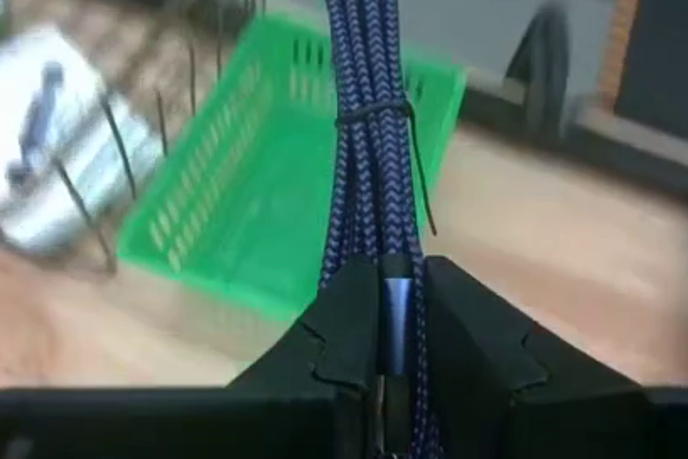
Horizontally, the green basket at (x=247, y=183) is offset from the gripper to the left.
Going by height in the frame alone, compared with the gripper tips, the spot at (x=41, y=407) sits lower.
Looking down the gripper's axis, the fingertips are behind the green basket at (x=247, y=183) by 18.2 cm.
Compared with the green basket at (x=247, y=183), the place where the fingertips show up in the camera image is lower.
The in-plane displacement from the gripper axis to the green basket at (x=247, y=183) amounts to 6.4 cm to the left and 4.9 cm down.
